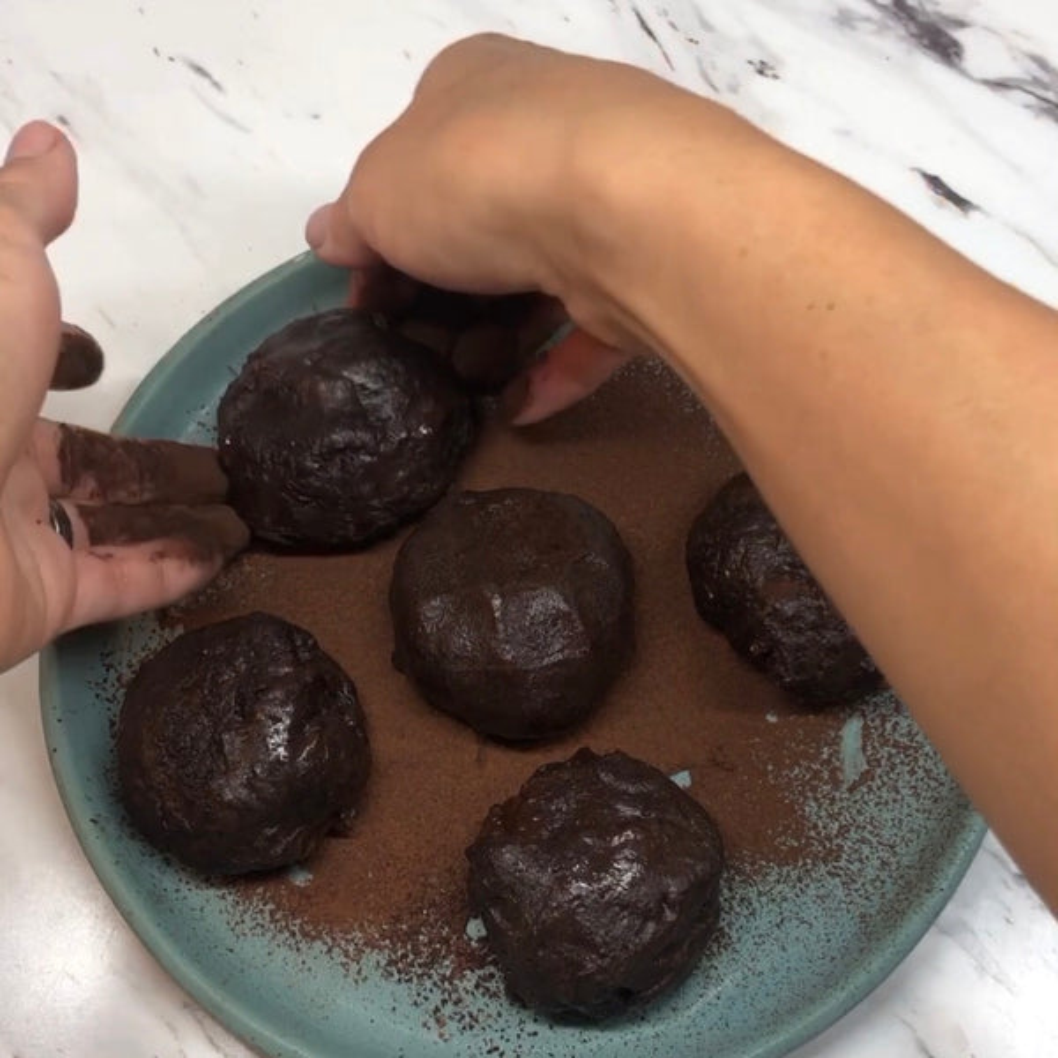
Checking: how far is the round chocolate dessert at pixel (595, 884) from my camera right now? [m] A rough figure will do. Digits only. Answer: 0.51
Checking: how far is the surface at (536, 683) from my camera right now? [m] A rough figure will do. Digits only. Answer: 0.53
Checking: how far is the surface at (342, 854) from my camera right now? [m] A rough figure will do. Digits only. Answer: 0.54
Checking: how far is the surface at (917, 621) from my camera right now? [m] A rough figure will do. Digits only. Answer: 0.42
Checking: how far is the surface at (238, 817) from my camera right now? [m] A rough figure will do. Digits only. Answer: 0.52
